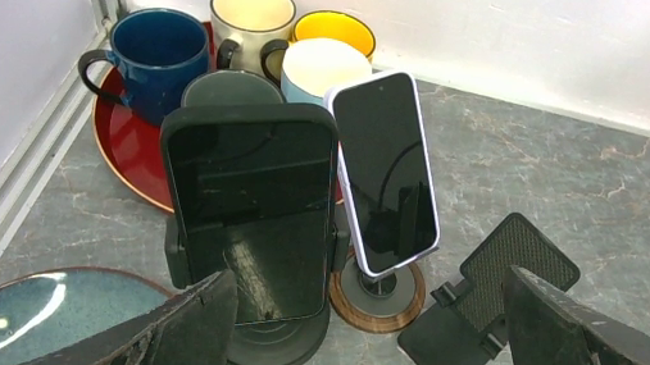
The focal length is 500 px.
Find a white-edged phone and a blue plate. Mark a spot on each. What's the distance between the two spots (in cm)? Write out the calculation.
White-edged phone: pixel (386, 182), depth ~ 38.0 cm
Blue plate: pixel (22, 320), depth ~ 38.0 cm
Difference in the image plane ~ 29.7 cm
Depth difference = 38.0 - 38.0 = 0.0 cm
Distance = sqrt(difference in the image plane**2 + depth difference**2) = sqrt(29.7**2 + 0.0**2) = 29.7 cm
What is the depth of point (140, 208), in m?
0.471
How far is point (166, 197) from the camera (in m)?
0.477
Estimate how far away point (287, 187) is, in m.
0.234
